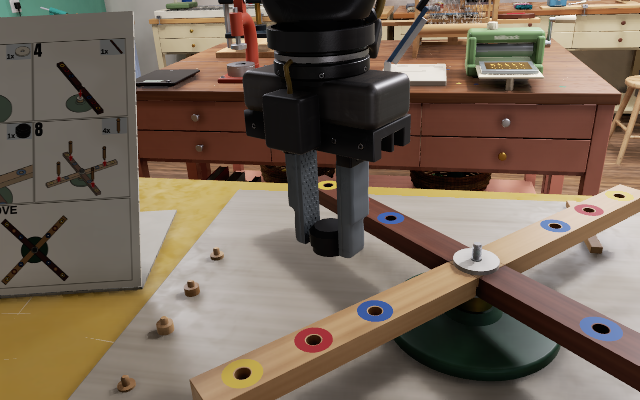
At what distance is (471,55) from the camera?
162.9cm

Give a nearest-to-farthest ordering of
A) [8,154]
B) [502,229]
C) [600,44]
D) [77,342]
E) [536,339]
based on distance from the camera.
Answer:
[536,339] < [77,342] < [8,154] < [502,229] < [600,44]

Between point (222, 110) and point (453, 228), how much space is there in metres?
1.183

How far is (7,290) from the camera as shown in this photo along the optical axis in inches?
21.93

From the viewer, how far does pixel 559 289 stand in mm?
518

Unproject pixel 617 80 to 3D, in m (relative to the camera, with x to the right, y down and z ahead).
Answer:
(2.169, -0.871, 3.911)

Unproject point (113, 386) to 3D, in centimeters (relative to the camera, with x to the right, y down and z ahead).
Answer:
(-16.3, 14.7, 42.4)

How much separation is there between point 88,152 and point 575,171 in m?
1.375

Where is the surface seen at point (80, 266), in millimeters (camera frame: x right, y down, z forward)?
(-251, 70, 561)

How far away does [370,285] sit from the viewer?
21.17 inches

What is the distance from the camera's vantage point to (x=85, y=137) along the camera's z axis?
575 mm

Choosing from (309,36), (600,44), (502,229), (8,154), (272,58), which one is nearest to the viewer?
(309,36)

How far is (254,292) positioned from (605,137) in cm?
130.5

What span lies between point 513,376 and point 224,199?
1.564 ft

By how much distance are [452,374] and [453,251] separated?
107mm

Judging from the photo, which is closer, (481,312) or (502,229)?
(481,312)

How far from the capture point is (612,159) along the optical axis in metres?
3.153

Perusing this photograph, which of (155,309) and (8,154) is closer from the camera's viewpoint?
(155,309)

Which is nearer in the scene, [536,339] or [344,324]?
[344,324]

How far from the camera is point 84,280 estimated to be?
0.560m

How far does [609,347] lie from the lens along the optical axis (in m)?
0.353

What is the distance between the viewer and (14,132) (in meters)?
0.573

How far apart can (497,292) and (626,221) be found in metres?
0.316
